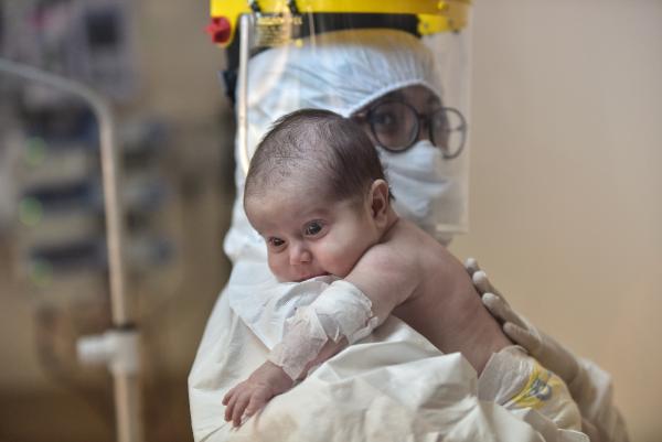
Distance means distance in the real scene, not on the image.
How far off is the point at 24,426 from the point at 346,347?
150 cm

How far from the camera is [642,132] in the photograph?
114cm

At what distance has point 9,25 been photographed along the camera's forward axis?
5.57 feet

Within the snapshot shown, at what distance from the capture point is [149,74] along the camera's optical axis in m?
1.84

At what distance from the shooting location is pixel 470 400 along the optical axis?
606mm

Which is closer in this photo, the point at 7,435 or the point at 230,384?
the point at 230,384

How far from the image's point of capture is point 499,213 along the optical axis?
36.1 inches

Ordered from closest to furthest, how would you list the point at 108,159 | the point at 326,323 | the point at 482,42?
1. the point at 326,323
2. the point at 482,42
3. the point at 108,159

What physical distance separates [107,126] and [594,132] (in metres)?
0.75

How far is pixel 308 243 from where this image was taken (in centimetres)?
67

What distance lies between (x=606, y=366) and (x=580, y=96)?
394 mm

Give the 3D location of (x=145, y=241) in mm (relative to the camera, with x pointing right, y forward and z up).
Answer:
(-461, 1854, -52)

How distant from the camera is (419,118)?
35.4 inches

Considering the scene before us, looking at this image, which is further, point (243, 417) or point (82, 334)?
point (82, 334)

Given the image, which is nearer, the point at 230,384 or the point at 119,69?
the point at 230,384

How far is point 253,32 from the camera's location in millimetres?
852

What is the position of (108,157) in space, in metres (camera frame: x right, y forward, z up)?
(-0.36, 1.21, 0.10)

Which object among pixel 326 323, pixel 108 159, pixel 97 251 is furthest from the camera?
pixel 97 251

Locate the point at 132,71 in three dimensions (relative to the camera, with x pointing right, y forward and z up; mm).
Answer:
(-478, 1809, 363)

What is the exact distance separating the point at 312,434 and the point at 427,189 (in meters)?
0.39

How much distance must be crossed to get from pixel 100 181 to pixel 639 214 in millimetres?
1166

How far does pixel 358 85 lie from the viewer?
2.85 feet

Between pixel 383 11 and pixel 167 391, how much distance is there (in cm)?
130
